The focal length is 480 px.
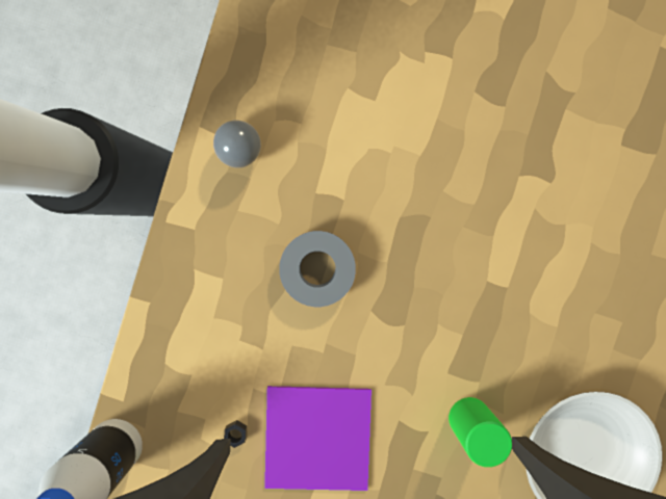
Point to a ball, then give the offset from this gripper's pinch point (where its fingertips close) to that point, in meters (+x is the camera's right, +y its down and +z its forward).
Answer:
(236, 143), offset (-0.091, -0.153, 0.224)

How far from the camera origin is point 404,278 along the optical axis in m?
0.439

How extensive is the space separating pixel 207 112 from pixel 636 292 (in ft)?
1.382

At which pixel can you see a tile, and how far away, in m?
(317, 438), 0.443 m

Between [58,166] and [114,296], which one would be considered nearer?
[58,166]

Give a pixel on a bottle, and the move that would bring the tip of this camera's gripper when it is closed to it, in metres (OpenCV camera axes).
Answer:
[94,464], offset (-0.196, 0.098, 0.204)

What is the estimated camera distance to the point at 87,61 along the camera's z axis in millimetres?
1294

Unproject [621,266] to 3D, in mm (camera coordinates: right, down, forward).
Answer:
(264, 16, 441)

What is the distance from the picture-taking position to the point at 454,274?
0.440 meters

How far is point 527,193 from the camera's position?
0.436 metres

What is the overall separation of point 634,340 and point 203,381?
1.305 ft

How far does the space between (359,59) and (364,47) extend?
12 mm

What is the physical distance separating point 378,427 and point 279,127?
0.946ft

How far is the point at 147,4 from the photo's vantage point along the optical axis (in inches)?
50.69

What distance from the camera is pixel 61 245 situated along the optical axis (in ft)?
4.334

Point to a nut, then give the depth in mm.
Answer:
[239,427], 434 mm

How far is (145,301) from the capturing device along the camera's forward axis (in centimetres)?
43.7

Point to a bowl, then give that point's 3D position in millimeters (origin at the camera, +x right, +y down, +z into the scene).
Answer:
[602, 439], at (248, 175, 446)

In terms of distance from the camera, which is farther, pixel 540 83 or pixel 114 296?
pixel 114 296

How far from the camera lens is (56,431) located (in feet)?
4.431

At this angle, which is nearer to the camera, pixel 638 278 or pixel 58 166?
pixel 58 166

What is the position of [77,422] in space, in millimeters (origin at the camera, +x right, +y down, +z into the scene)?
(-713, 484, 1350)

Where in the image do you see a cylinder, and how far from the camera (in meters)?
(480,432), 0.390 meters
